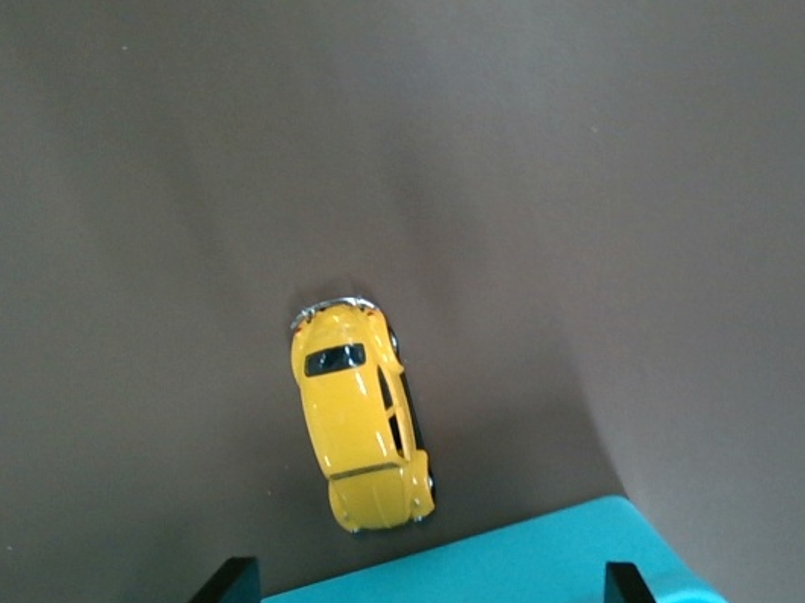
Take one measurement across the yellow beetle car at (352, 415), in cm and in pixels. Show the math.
Real span ≈ 4.5 cm
Edge pixels: (309, 427), (409, 400)
Apparent span = √((409 - 309)² + (427 - 400)²) = 104 px
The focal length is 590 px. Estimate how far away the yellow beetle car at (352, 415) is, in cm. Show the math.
Depth = focal length × real span / apparent span = 590 × 4.5 / 104 = 25.5 cm
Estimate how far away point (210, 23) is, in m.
0.250
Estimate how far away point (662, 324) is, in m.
0.277
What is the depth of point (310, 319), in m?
0.261
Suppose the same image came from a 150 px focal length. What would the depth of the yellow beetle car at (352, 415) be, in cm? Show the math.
Depth = focal length × real span / apparent span = 150 × 4.5 / 104 = 6.5 cm
